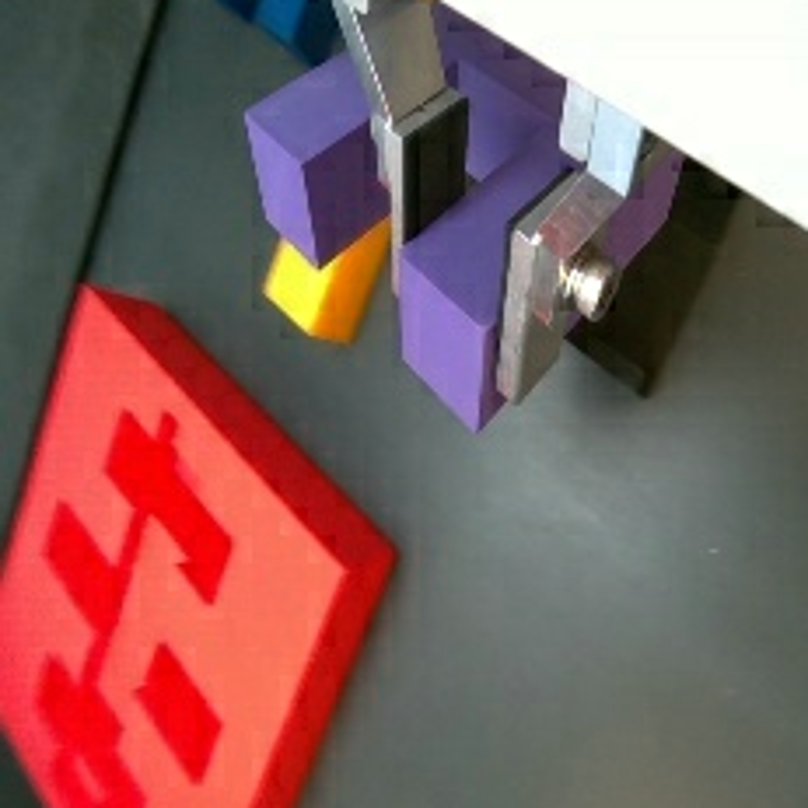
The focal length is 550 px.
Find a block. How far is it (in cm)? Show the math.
Pixel: (327, 302)
Opposite edges: (278, 255), (371, 286)
Apparent size = √((371 − 278)² + (286 − 255)²) = 98 px
True size ≈ 5.1 cm
Depth = focal length × true size / apparent size = 550 × 5.1 / 98 = 28.6 cm
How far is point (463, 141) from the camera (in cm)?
15.1
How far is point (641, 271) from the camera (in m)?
0.25
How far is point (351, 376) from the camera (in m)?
0.32
